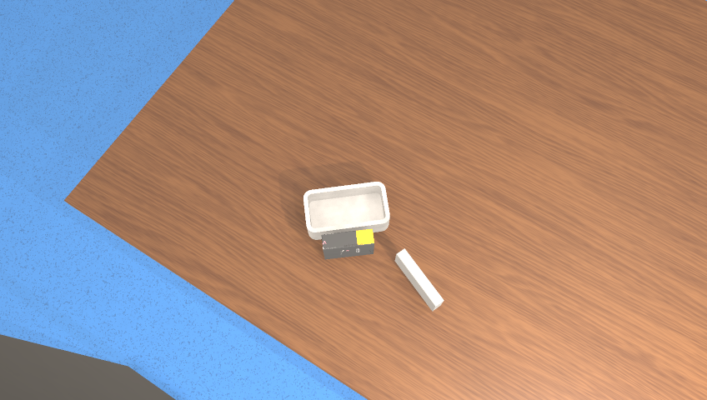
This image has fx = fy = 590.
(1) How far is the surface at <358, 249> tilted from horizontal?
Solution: 89 degrees
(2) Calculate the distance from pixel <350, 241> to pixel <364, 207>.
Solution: 10 cm
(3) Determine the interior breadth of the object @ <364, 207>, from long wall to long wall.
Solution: 6 cm
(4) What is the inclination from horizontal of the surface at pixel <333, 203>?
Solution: 1 degree
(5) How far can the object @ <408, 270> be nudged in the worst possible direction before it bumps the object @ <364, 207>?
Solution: 6 cm
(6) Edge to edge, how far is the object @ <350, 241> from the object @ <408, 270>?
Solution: 4 cm
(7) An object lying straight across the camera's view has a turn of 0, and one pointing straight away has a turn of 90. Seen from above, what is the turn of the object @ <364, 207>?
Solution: 8 degrees
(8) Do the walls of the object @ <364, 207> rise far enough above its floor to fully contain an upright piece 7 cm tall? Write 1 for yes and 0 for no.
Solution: 0
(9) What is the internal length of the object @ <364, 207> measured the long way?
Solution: 13 cm
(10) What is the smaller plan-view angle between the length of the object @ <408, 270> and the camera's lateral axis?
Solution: 55 degrees
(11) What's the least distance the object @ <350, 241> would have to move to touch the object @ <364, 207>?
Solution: 1 cm
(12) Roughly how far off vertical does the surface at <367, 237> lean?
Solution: 90 degrees
